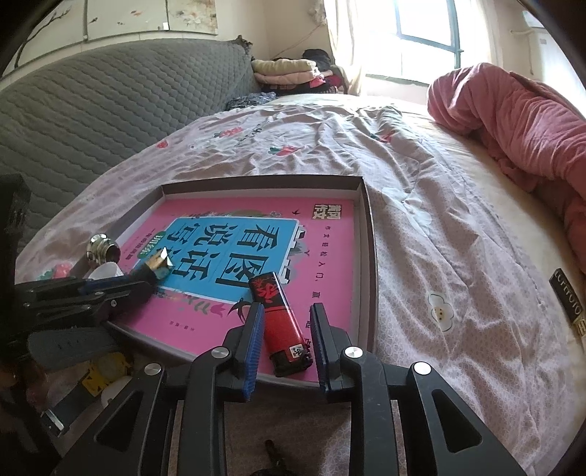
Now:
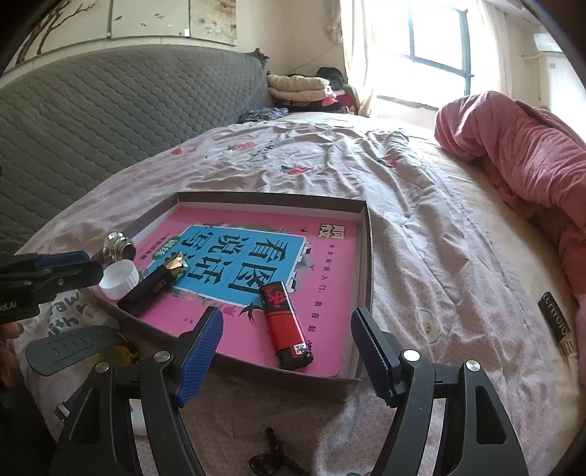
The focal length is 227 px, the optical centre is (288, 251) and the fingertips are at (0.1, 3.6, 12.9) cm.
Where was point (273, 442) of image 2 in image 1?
[274, 455]
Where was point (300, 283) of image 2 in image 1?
[294, 272]
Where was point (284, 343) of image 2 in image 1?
[279, 345]
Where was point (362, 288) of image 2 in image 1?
[364, 273]
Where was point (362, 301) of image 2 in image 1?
[366, 289]
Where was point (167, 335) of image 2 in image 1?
[153, 341]
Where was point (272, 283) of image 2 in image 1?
[262, 275]
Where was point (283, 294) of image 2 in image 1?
[275, 287]
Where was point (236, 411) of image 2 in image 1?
[232, 422]
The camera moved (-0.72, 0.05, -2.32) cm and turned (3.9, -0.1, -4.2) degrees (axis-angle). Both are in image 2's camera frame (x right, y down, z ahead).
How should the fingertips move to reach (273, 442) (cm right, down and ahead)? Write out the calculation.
Same point in image 1: (274, 455)
Lens distortion: too large to triangulate
Estimated depth ≈ 10.1 cm
Right of the camera ≈ -0.9 cm
Down from the camera ≈ 11.6 cm
From the fingertips = (right, down, depth) − fingertips = (-0.9, 11.6, 10.1) − (0.1, 3.6, 12.9) = (-1.0, 8.0, -2.8) cm
Between the fingers? no
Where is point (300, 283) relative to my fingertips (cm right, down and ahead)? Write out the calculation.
Same point in image 1: (294, 272)
Lens distortion: small
Without the rotation = (294, 272) rotated by (-3.9, 0.1, 4.2) degrees = (292, 288)
Shift in x = 292 − 300 = -8 px, too small to triangulate
Estimated depth ≈ 20.3 cm
Right of the camera = (x − centre x) × depth ÷ focal length = (300 − 288) × 20.3 ÷ 227 = 1.1 cm
Down from the camera = (y − centre y) × depth ÷ focal length = (283 − 251) × 20.3 ÷ 227 = 2.9 cm
From the fingertips = (right, down, depth) − fingertips = (1.1, 2.9, 20.3) − (0.1, 3.6, 12.9) = (1.0, -0.7, 7.4) cm
Between the fingers? no
